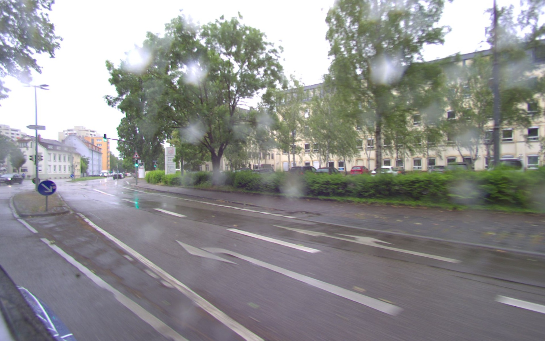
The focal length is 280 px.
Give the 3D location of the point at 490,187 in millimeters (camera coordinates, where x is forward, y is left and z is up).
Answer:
(10220, -8025, -627)

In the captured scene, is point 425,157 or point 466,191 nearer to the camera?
point 466,191

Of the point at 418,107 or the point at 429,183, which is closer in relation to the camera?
the point at 429,183

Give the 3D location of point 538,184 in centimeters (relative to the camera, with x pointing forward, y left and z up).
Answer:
(935, -891, -47)

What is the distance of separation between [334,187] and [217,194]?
8.87 meters

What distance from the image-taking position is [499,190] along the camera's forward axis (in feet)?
32.9

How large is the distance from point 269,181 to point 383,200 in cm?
716

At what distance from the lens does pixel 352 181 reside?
14.1 m

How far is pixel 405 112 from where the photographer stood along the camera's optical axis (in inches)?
556

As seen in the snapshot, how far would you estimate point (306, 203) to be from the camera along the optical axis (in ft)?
48.1

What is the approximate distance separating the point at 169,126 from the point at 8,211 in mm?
10043

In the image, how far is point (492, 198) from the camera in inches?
411

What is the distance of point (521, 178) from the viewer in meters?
9.68

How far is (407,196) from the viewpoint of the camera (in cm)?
1219

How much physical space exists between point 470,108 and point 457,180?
56.4ft

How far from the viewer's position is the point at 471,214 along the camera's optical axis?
10101 mm

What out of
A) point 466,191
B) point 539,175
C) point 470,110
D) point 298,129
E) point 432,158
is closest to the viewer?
point 539,175

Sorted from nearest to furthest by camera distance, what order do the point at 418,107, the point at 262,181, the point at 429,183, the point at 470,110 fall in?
the point at 429,183, the point at 418,107, the point at 262,181, the point at 470,110

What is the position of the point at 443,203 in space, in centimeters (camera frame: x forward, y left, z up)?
(1118, -691, -131)

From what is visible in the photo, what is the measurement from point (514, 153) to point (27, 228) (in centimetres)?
5498

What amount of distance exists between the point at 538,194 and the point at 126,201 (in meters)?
18.3

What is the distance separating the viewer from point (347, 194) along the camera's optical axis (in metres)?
14.3

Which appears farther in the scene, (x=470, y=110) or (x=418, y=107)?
(x=470, y=110)
